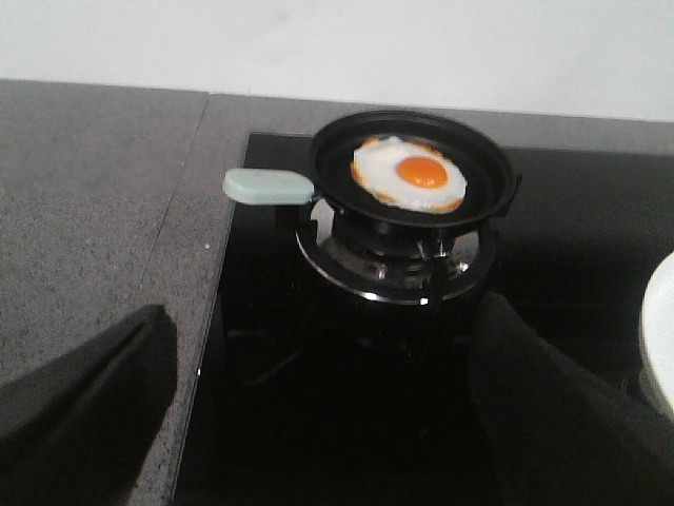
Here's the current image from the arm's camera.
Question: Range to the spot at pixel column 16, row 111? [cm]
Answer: The spot at pixel column 16, row 111 lies at roughly 58.4 centimetres from the camera.

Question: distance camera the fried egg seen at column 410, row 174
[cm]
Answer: The estimated depth of the fried egg seen at column 410, row 174 from the camera is 41.1 centimetres.

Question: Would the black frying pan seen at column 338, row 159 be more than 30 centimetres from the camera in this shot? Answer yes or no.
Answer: yes

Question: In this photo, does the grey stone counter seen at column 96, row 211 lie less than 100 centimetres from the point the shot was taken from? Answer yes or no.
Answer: yes

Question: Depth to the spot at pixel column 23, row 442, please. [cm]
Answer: The depth of the spot at pixel column 23, row 442 is 6.3 centimetres.

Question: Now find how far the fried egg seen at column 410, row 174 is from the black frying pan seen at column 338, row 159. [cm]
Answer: The fried egg seen at column 410, row 174 lies at a distance from the black frying pan seen at column 338, row 159 of about 6.1 centimetres.

